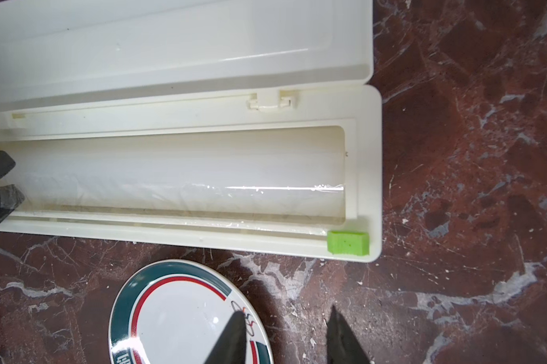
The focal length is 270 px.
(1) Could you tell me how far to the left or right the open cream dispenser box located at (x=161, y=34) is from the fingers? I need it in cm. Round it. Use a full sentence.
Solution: Measured sideways from the fingers, the position of the open cream dispenser box located at (x=161, y=34) is 8 cm left.
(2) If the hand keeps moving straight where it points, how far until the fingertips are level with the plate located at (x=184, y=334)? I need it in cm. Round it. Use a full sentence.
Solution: The gripper's remaining advance to be level with the plate located at (x=184, y=334) is 11 cm.
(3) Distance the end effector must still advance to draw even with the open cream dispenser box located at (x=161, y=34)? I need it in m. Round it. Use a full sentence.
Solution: Looking down the gripper's axis, the fingertips are behind the open cream dispenser box located at (x=161, y=34) by 0.13 m.
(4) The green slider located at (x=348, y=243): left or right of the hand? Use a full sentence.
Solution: In the photo, the green slider located at (x=348, y=243) is found to the right of the gripper.
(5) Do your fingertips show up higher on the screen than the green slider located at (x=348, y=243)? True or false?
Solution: False.
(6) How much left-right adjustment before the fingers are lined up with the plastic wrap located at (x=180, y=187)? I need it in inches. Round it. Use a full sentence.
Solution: The left/right gap between the gripper fingers and the plastic wrap located at (x=180, y=187) measures 3 in left.
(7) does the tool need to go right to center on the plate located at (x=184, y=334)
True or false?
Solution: False.
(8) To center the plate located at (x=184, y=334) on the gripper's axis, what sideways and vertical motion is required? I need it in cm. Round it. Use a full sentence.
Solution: Aligning the claw with the plate located at (x=184, y=334) in the gripper's own frame takes 10 cm left and 17 cm down.
